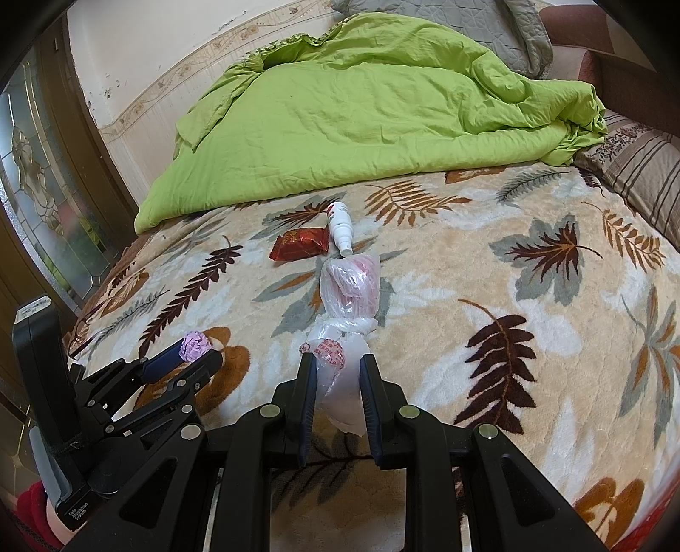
Prompt: What's the distance to the spot at (467, 285) from the camera position?
A: 9 inches
B: 5 inches
Response: A

Prompt: I'd like the distance from the camera to the spot at (483, 250).
A: 21 inches
B: 10 inches
C: 14 inches
D: 30 inches
Response: B

Prompt: I need to know which of the spot at (339, 435) and the spot at (226, 416) is farther from the camera.
A: the spot at (226, 416)
B: the spot at (339, 435)
Response: A

Prompt: Which is farther from the spot the photo was taken from, the spot at (545, 364) or the spot at (251, 263)?
A: the spot at (251, 263)
B: the spot at (545, 364)
Response: A

Prompt: how far is the spot at (440, 285) from the spot at (251, 263) in real life
A: 53 inches
B: 30 inches
C: 10 inches
D: 17 inches
Response: C

Prompt: Depth to the spot at (440, 285), please.
A: 5 inches
B: 9 inches
C: 2 inches
D: 1 inch
Response: B

